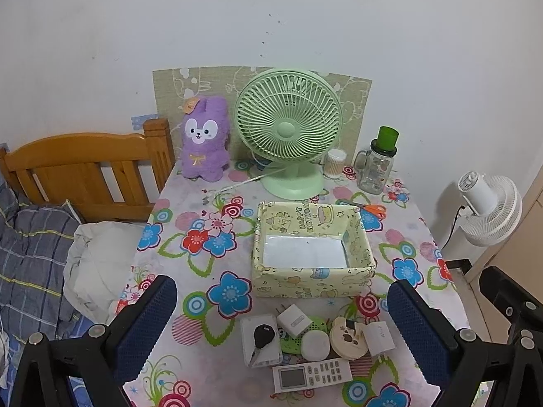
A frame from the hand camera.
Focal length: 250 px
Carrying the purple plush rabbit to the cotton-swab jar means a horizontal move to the right in the frame.
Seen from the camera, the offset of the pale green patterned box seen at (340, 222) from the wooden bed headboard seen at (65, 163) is 35.4 inches to the right, 7.4 inches down and 6.0 inches back.
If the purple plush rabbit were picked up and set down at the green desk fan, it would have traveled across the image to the right.
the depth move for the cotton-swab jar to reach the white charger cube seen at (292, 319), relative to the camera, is closer
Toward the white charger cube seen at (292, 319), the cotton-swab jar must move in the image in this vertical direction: down.
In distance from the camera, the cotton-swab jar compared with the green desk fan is farther.
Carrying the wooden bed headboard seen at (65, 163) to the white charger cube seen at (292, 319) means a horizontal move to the right in the frame.
